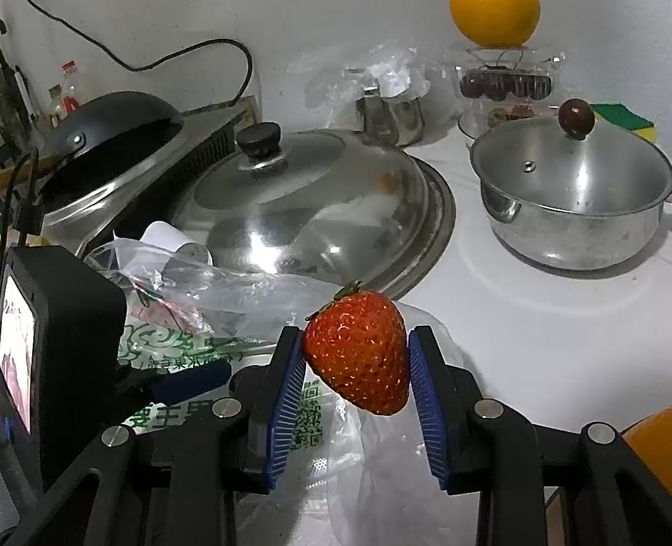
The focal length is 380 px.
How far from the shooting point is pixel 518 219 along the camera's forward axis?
0.23 meters

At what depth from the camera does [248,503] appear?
7.00 inches

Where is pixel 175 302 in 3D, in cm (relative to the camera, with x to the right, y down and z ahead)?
(-11.4, 2.2, 25.3)

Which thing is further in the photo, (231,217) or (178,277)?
(231,217)

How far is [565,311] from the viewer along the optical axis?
0.22m

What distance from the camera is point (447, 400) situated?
0.08m

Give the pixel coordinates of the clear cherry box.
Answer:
(507,83)

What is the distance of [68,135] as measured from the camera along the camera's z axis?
0.43m

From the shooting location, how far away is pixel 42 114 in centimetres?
79.0

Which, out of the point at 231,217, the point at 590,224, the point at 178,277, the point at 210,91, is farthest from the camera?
the point at 210,91

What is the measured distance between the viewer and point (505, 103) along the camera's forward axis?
1.099 feet

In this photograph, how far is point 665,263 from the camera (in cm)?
21.3

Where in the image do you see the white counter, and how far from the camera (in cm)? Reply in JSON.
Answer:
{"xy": [578, 315], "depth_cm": 21.4}

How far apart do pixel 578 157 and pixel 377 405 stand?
0.855 ft

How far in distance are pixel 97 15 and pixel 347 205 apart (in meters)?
0.75

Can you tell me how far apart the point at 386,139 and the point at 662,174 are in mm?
323

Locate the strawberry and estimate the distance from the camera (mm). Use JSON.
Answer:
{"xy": [358, 358], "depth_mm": 109}

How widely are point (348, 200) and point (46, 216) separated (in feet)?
1.21

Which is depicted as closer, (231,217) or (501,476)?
(501,476)

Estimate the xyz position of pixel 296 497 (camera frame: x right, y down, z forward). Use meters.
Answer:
(-0.022, 0.120, 0.177)
